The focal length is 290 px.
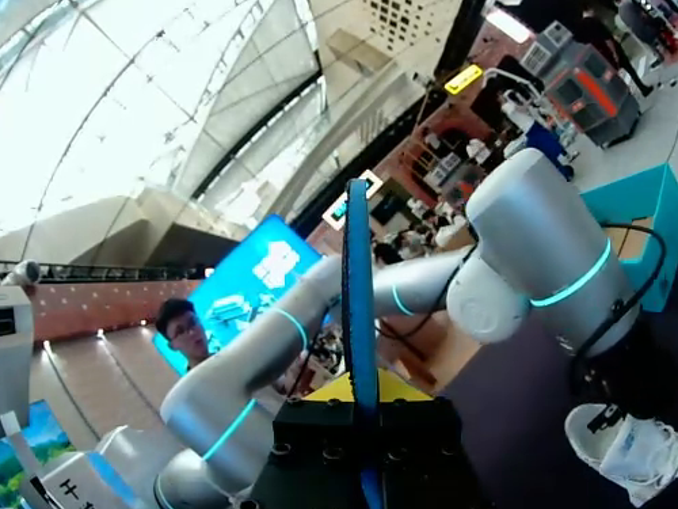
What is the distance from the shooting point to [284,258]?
60.89 inches

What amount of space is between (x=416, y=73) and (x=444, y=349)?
607.8 cm

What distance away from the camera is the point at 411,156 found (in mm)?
6438

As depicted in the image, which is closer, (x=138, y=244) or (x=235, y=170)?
(x=138, y=244)

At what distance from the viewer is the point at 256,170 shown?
610.2 cm

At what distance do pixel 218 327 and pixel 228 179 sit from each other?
16.936 feet

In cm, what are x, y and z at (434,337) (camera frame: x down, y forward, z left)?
(93.4, 300.2, -106.7)

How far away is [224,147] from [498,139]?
18.857 feet

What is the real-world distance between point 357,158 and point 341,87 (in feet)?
6.16

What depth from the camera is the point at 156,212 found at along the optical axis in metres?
4.38

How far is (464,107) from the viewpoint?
17.767 feet

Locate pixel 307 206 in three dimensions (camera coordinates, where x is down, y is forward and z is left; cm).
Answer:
(-120.1, 716.9, 81.6)

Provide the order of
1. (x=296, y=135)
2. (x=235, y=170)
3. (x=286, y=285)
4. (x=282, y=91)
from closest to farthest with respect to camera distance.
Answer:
1. (x=286, y=285)
2. (x=282, y=91)
3. (x=235, y=170)
4. (x=296, y=135)

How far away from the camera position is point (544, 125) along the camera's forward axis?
394.9cm

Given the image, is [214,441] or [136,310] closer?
[214,441]

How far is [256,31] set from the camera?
3647mm

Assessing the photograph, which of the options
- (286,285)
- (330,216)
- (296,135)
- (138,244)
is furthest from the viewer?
(330,216)

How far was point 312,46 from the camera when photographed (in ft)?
16.14

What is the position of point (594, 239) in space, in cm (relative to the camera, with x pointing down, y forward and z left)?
(-1.5, 16.0, -20.2)

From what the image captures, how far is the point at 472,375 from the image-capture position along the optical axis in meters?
0.76

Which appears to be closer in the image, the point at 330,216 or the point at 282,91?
the point at 282,91

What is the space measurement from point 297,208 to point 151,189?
3.80 meters

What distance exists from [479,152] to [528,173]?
606.4cm
